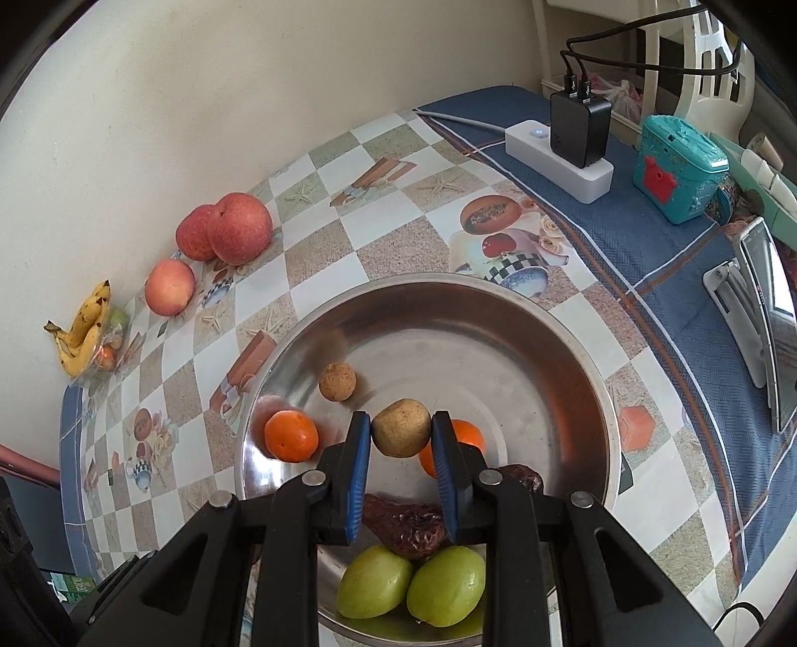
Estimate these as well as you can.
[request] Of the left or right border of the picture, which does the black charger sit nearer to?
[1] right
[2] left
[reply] [1]
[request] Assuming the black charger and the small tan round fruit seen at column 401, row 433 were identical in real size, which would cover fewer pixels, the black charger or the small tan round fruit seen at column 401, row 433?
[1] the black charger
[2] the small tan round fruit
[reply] [1]
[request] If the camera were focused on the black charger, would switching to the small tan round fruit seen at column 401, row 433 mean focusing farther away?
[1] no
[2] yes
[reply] [1]
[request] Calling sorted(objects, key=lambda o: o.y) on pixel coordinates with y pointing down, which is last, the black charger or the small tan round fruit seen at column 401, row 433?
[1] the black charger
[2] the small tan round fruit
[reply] [2]
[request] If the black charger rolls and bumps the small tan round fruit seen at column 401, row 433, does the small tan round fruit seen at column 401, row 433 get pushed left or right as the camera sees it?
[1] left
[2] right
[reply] [1]
